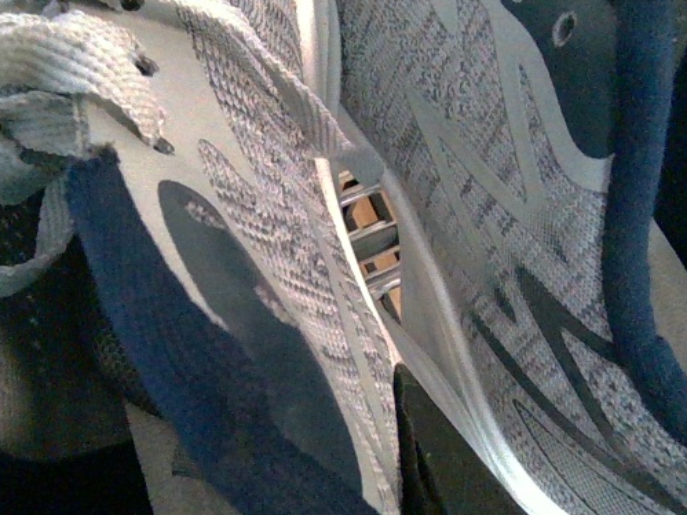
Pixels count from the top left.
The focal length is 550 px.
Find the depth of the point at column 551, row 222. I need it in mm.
92
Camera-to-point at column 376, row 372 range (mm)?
81
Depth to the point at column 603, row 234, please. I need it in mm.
85
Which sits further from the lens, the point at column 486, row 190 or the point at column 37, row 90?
point at column 486, row 190
